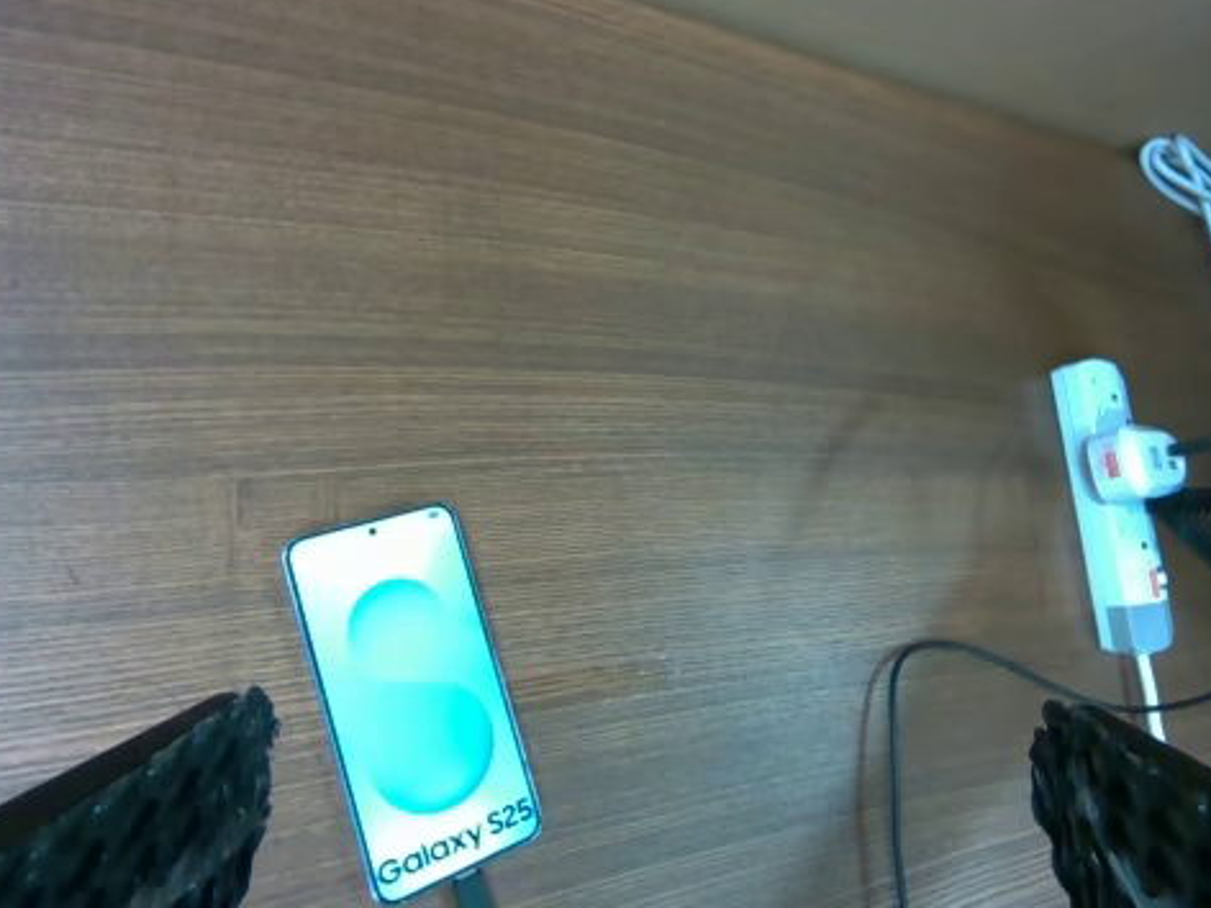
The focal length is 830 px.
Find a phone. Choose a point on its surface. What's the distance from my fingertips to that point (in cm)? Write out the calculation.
Where the fingertips would meet: at (657, 742), depth ≈ 9.5 cm
Phone: at (383, 578), depth ≈ 33.6 cm
Ahead = object depth − fingertip depth = 33.6 − 9.5 = 24.1 cm
Right of the fingertips ≈ -11.3 cm
Down from the fingertips ≈ 1.9 cm
Distance = √(ahead² + right² + down²) = √(24.1² + (-11.3)² + 1.9²) = 26.7 cm
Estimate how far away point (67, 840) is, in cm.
6.5
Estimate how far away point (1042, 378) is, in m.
0.597
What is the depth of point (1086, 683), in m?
0.548
